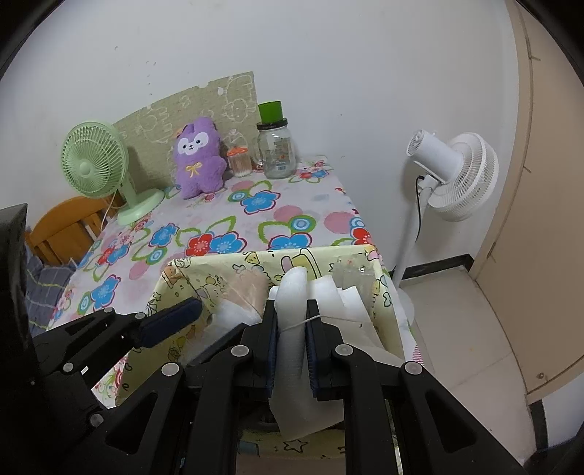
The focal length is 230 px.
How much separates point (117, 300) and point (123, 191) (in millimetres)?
375

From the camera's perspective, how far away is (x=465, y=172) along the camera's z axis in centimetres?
42.8

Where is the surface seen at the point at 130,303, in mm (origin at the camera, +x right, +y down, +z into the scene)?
(-263, 87, 296)

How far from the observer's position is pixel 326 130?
58.1 centimetres

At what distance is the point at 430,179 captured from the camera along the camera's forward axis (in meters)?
0.526

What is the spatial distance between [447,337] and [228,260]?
1104 mm

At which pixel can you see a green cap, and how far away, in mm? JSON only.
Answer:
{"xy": [271, 112], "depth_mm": 423}

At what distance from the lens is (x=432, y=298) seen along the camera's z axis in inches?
39.33

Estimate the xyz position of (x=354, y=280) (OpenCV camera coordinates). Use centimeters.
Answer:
(5.1, 2.3, 17.1)

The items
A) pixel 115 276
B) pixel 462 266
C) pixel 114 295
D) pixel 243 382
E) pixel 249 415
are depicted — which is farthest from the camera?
pixel 462 266

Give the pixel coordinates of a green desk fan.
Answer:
[95, 164]

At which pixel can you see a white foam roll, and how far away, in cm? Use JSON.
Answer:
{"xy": [292, 292], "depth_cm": 10.9}

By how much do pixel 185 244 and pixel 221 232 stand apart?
7.3 centimetres

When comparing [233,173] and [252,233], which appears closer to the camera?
[252,233]

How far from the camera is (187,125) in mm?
511

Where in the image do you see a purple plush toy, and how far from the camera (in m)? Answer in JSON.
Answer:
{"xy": [198, 157], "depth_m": 0.492}

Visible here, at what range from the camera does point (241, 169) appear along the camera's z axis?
1.855 ft

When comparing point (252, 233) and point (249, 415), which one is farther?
point (252, 233)

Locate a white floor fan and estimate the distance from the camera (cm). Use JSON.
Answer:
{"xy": [452, 171], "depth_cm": 46.6}

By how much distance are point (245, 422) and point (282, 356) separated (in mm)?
119

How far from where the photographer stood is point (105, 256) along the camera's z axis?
414mm

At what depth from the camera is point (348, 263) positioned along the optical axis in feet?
0.596

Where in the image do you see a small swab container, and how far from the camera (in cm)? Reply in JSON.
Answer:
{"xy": [239, 162], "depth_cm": 54.7}
